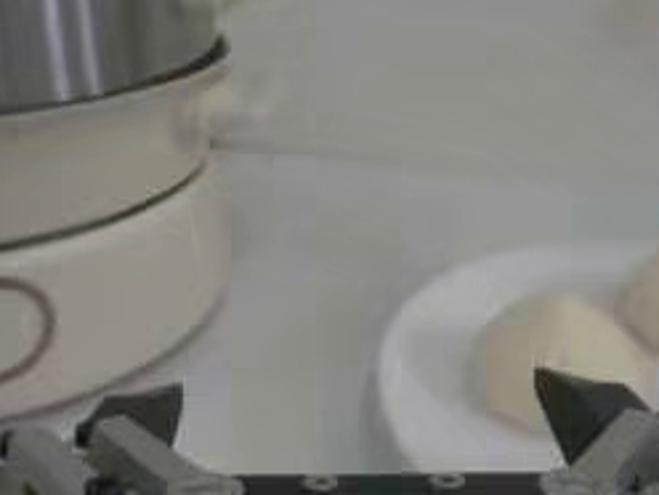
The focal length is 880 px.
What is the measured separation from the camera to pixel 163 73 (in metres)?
0.407

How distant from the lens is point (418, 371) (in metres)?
0.424

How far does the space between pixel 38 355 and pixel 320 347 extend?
146mm

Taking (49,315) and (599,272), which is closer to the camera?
(49,315)

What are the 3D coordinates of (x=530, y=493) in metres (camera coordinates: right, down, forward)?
(0.037, 0.045, 0.165)

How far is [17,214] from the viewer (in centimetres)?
37.8

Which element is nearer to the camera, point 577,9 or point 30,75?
point 30,75

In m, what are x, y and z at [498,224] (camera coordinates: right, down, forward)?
(0.120, -0.017, 0.624)

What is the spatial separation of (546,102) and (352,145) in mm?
167

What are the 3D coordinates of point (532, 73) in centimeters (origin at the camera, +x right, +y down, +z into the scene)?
(16.4, -14.1, 70.0)

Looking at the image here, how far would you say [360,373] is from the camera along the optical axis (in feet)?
1.477

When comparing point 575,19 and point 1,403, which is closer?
point 1,403

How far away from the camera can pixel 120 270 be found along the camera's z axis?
41.4cm

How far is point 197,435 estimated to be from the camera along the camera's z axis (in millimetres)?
404

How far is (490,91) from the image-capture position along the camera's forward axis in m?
0.713

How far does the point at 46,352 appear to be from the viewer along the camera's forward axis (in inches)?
15.87

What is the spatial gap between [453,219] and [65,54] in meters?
0.342

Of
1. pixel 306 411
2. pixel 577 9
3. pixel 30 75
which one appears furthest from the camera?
pixel 577 9

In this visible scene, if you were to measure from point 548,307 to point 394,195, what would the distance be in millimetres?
270

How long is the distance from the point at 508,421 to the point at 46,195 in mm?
228

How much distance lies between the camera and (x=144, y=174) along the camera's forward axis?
0.414 meters

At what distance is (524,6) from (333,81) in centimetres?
16.9

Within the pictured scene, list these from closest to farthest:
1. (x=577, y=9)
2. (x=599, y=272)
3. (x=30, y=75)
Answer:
(x=30, y=75), (x=599, y=272), (x=577, y=9)
